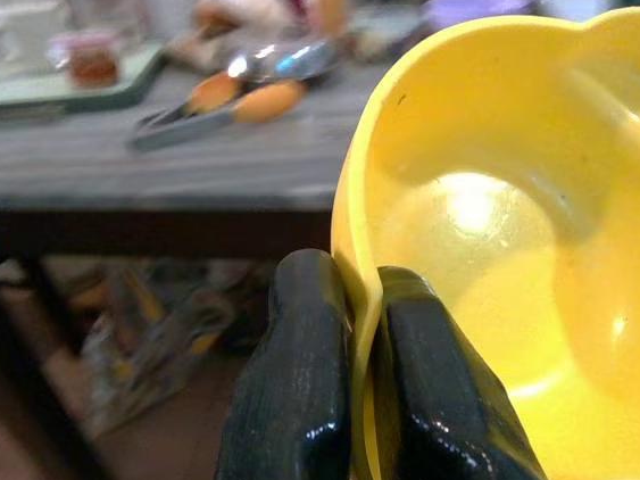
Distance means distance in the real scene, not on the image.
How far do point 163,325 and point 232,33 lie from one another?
0.573 meters

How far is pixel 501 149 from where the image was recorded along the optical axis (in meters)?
0.151

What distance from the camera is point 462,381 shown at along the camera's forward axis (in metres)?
0.062

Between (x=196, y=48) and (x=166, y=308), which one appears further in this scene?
(x=166, y=308)

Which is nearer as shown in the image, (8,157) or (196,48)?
(8,157)

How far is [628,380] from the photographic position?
0.135 m

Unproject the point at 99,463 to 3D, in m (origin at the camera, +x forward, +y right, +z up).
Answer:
(0.861, -0.414, -0.420)

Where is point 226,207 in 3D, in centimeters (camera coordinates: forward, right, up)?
(38.4, -7.7, 2.7)

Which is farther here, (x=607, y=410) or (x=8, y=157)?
(x=8, y=157)

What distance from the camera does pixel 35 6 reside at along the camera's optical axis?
2.179ft

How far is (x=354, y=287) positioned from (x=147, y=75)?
0.694 meters

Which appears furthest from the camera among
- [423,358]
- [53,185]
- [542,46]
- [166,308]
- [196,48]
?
[166,308]

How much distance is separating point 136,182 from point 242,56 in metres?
0.267

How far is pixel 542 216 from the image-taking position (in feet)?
0.509

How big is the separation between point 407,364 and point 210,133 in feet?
1.515

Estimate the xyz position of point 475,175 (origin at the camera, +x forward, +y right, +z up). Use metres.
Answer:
(0.153, 0.051, 0.021)

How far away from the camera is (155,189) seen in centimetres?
39.2

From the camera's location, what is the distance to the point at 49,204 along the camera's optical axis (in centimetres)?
40.1

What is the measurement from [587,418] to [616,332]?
3.0cm

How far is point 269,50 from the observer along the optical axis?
586 millimetres

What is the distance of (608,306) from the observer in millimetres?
146

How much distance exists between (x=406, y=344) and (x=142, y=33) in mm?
1030

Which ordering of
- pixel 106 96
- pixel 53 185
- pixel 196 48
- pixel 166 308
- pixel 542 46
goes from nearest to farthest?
1. pixel 542 46
2. pixel 53 185
3. pixel 106 96
4. pixel 196 48
5. pixel 166 308
